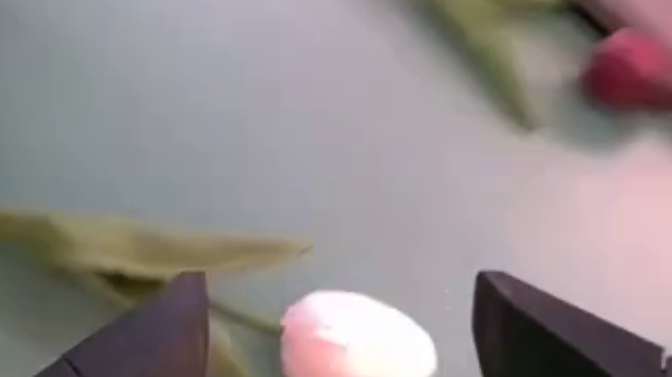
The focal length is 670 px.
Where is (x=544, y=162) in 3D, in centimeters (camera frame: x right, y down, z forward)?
(8.8, -1.1, 29.2)

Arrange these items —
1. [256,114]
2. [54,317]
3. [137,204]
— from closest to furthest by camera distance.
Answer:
[54,317], [137,204], [256,114]

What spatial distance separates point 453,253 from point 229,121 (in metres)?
0.097

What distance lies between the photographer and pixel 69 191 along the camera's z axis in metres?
0.215

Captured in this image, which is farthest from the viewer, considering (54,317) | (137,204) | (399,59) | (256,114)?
(399,59)

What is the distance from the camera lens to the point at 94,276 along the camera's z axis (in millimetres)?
202

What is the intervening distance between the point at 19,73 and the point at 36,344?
10.2 cm

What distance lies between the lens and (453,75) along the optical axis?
30.5 centimetres

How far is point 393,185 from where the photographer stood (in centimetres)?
26.0

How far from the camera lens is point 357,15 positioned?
12.12 inches

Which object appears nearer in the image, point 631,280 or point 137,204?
point 137,204

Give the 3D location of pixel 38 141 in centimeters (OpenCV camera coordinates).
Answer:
(-10.1, -1.6, 22.1)

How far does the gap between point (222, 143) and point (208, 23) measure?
61 millimetres

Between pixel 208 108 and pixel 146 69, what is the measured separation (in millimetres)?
29

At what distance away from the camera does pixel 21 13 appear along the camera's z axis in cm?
24.9

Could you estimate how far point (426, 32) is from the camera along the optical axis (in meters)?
0.315

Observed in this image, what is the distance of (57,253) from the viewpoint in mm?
200

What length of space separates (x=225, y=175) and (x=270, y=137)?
0.026 meters

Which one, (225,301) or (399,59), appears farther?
(399,59)

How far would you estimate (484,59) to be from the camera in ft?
1.012

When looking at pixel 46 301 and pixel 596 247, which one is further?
pixel 596 247

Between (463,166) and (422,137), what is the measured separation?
0.020 m

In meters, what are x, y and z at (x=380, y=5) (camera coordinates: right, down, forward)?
(0.020, -0.086, 0.316)
